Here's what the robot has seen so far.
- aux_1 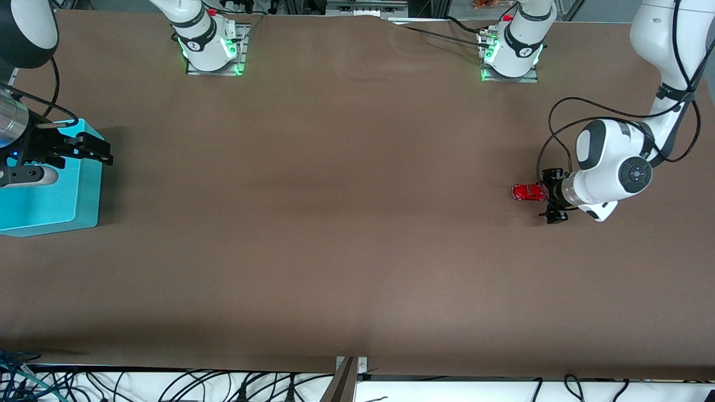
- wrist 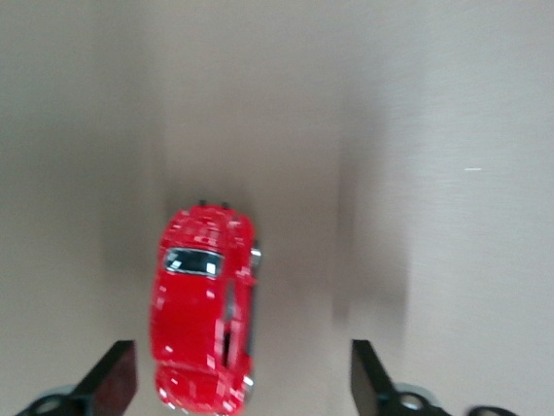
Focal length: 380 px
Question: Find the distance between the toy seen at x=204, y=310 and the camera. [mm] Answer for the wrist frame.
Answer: The camera sees the toy seen at x=204, y=310 at a depth of 154mm.

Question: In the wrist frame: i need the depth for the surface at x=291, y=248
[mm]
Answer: In camera coordinates, the surface at x=291, y=248 has a depth of 191mm.

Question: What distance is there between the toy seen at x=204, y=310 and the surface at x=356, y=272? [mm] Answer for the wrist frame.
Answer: A straight line from the toy seen at x=204, y=310 to the surface at x=356, y=272 would be 79mm long.

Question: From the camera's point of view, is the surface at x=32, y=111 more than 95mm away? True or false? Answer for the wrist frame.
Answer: True

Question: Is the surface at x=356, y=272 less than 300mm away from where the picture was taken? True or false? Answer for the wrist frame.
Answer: True

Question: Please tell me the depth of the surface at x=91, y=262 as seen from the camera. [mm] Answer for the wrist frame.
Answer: The estimated depth of the surface at x=91, y=262 from the camera is 200mm.

